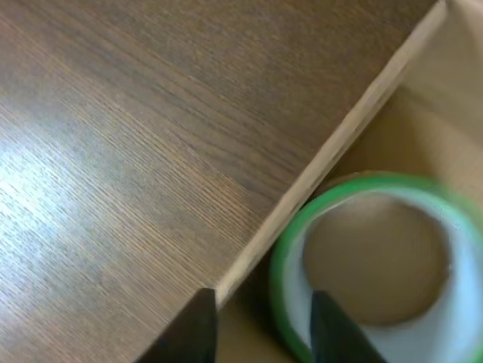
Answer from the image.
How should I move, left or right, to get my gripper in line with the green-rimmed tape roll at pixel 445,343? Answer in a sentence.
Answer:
To grasp the green-rimmed tape roll at pixel 445,343, the jaws have to slide right.
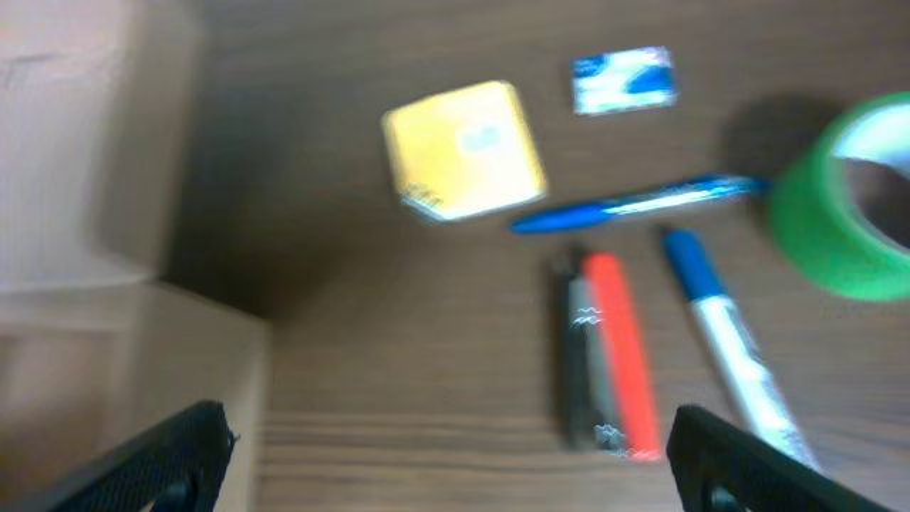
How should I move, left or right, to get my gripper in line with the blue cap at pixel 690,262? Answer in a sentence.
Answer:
To grasp the blue cap at pixel 690,262, the jaws have to slide right.
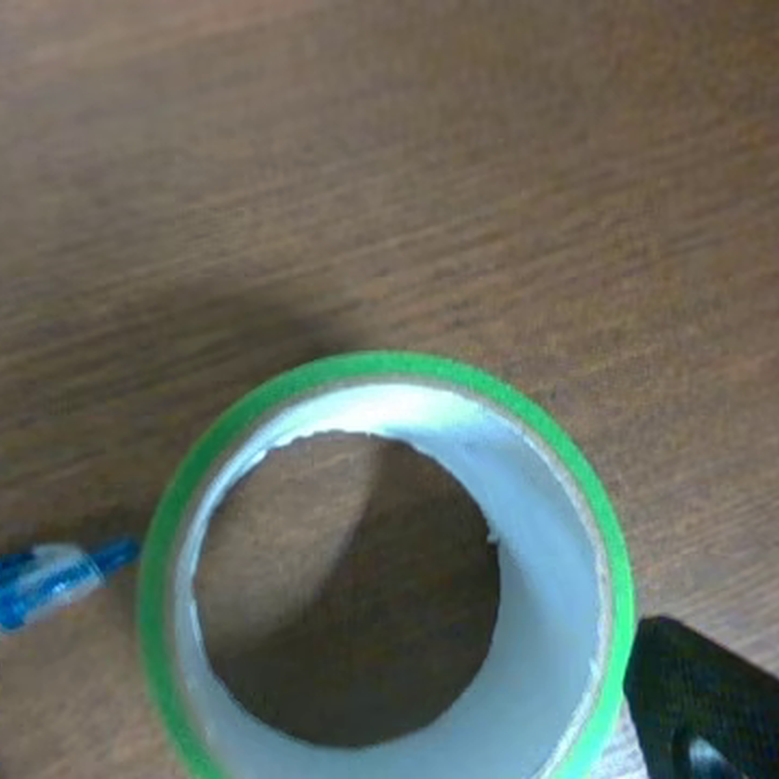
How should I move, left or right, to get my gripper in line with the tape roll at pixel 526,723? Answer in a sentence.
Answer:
To grasp the tape roll at pixel 526,723, the jaws have to slide right.
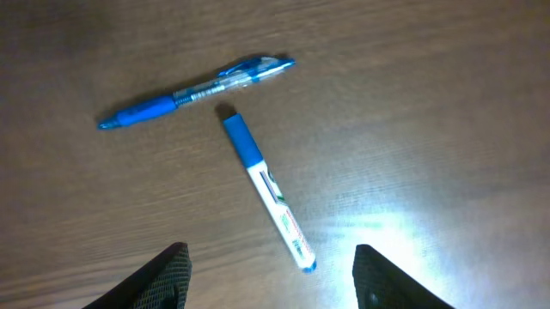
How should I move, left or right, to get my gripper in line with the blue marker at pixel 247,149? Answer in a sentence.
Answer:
To grasp the blue marker at pixel 247,149, the jaws have to slide left.
